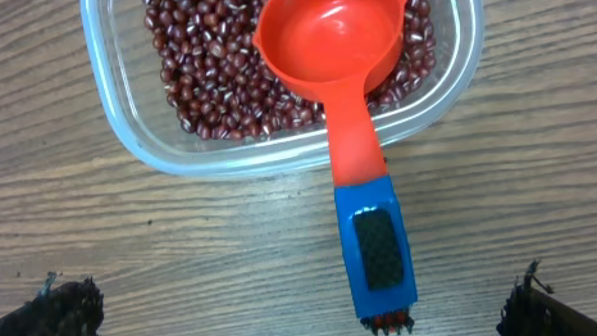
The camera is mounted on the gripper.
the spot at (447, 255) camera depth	23.4 cm
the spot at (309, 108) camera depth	20.7 cm
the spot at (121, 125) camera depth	17.9 cm
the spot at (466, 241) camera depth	23.1 cm
